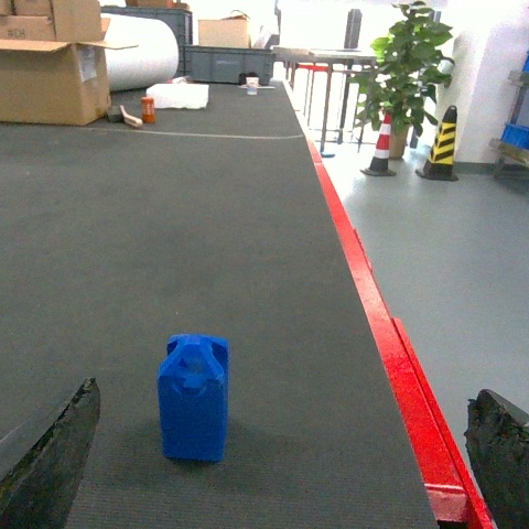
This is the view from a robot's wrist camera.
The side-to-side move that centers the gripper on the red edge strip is 146 millimetres to the right.
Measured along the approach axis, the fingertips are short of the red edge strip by 224 millimetres.
